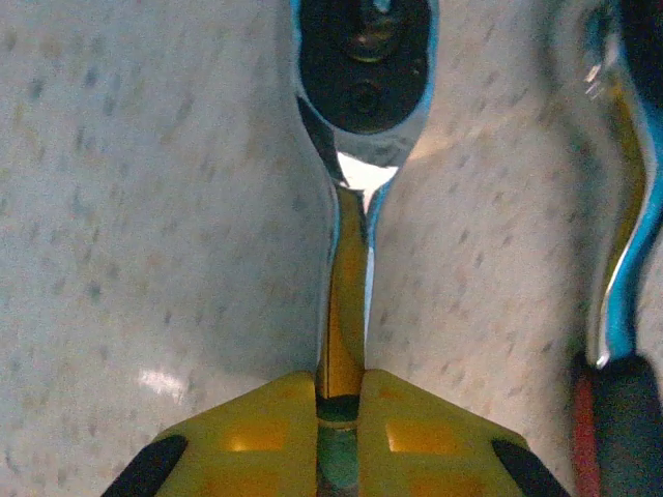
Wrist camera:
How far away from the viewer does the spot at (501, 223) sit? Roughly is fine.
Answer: 9 cm from the camera.
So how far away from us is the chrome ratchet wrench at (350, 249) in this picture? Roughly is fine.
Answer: It's about 8 cm away.
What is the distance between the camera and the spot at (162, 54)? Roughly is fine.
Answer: 8 cm from the camera.
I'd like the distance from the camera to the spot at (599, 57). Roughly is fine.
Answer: It's about 7 cm away.
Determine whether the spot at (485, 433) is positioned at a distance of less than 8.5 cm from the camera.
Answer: yes
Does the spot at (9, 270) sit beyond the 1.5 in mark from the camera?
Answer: yes
